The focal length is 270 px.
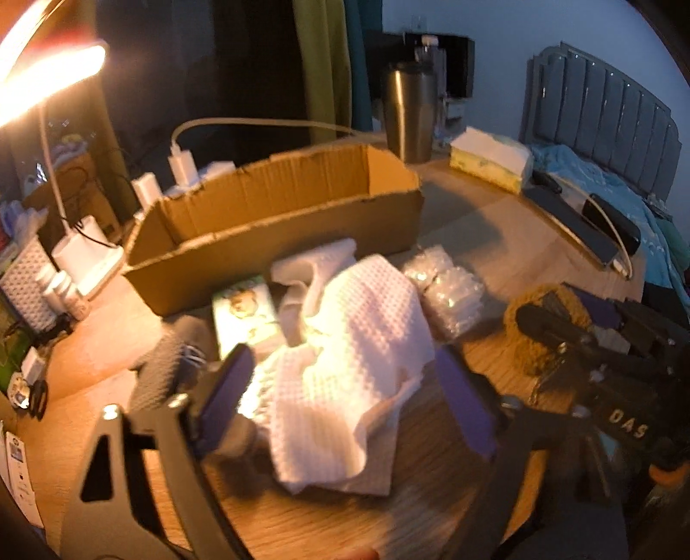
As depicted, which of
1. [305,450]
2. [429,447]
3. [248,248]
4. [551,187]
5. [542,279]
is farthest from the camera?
[551,187]

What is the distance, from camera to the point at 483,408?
6.7 cm

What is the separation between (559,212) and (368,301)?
0.313 m

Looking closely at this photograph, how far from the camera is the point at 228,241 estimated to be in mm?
167

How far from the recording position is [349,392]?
0.101 metres

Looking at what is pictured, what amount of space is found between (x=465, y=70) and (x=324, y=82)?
1074mm

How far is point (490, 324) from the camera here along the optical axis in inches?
7.00

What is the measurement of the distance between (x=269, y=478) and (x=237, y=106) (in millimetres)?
935

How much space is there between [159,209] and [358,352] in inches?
10.63

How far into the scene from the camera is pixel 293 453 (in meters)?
0.096

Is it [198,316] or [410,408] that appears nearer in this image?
[410,408]

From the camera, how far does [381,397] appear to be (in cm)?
9.4

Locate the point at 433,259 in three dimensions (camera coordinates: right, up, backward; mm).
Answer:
(66, 14, -185)

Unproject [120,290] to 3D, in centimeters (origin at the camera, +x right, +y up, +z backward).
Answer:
(-27.3, -1.5, -23.7)

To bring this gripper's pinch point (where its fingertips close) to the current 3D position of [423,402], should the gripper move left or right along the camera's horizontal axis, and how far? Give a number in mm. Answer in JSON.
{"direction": "right", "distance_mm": 50}

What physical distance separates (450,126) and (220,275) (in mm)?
1796

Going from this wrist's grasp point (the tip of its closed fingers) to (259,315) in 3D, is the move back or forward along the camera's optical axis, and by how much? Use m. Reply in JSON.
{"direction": "forward", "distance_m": 0.042}

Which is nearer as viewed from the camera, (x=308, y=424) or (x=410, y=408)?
(x=308, y=424)

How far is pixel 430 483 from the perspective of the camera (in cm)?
10.7

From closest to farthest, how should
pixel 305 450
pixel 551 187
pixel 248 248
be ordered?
pixel 305 450 < pixel 248 248 < pixel 551 187

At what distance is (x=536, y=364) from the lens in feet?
0.380

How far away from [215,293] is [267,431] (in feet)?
0.444

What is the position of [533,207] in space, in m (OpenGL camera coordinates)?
(0.256, 0.095, -0.279)

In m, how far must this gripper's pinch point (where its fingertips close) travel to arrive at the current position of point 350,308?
0.022

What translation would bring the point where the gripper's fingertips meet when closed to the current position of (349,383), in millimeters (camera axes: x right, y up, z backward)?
(3, -9, 28)

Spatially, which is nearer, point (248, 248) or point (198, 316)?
point (248, 248)

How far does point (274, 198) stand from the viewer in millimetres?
282
